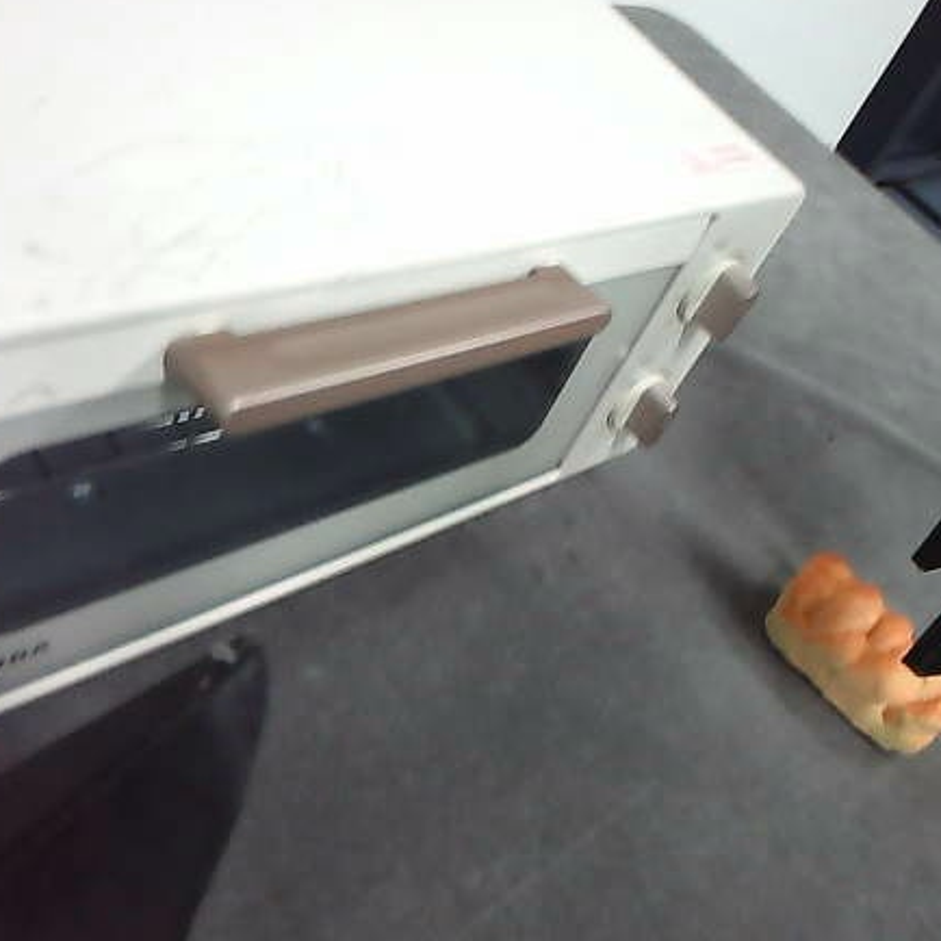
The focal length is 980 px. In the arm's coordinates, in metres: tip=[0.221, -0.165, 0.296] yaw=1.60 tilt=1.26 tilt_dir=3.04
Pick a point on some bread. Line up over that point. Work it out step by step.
Bread: pixel (859, 649)
Spot straight below the gripper: below the image
Offset right in the image ≈ 0.218 m
Offset up in the image ≈ 0.224 m
Image right, in the arm's axes = (cos(yaw), sin(yaw)) = (cos(1.60), sin(1.60)) = (-0.029, 1.000)
Image up, in the arm's axes = (-sin(yaw), cos(yaw)) = (-1.000, -0.029)
Move = offset right × image right + offset up × image up = 0.218 × (-0.029, 1.000) + 0.224 × (-1.000, -0.029) = (-0.230, 0.212) m
New position = tip + move = (0.221, -0.165) + (-0.230, 0.212) = (-0.009, 0.047) m
Distance to move = √((-0.230)² + 0.212²) = 0.313 m
Already lined up (within 0.02 m)? 0.313 ≥ 0.02, so no
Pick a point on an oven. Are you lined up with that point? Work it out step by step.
Oven: pixel (293, 161)
Spot straight below the gripper: below the image
Offset right in the image ≈ -0.078 m
Offset up in the image ≈ 0.189 m
Image right, in the arm's axes = (cos(yaw), sin(yaw)) = (cos(1.60), sin(1.60)) = (-0.029, 1.000)
Image up, in the arm's axes = (-sin(yaw), cos(yaw)) = (-1.000, -0.029)
Move = offset right × image right + offset up × image up = -0.078 × (-0.029, 1.000) + 0.189 × (-1.000, -0.029) = (-0.187, -0.083) m
New position = tip + move = (0.221, -0.165) + (-0.187, -0.083) = (0.034, -0.248) m
Distance to move = √((-0.187)² + (-0.083)²) = 0.205 m
Lined up (within 0.02 m)? 0.205 ≥ 0.02, so no
